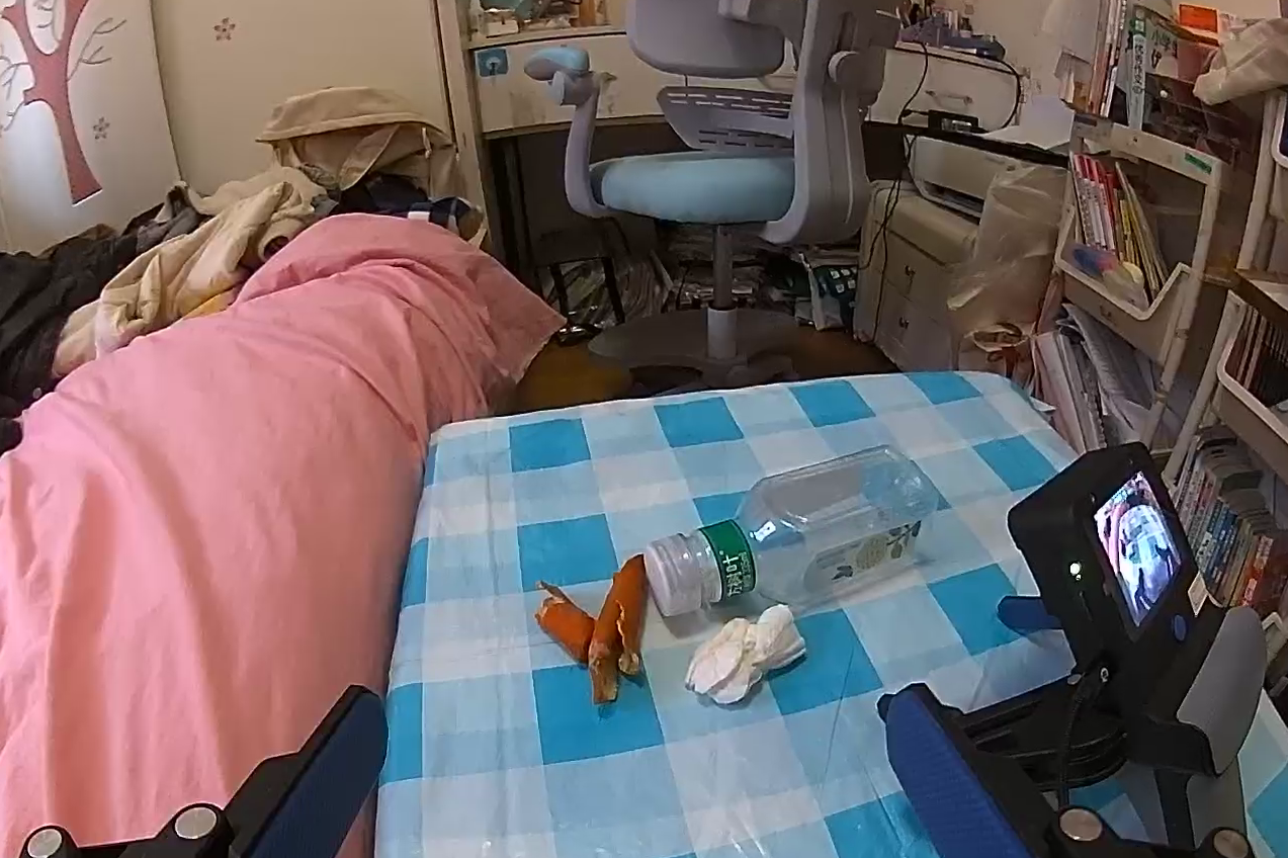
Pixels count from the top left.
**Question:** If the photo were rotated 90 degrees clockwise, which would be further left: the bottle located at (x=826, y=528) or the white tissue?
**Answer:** the white tissue

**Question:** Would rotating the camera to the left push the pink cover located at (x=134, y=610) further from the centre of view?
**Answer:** no

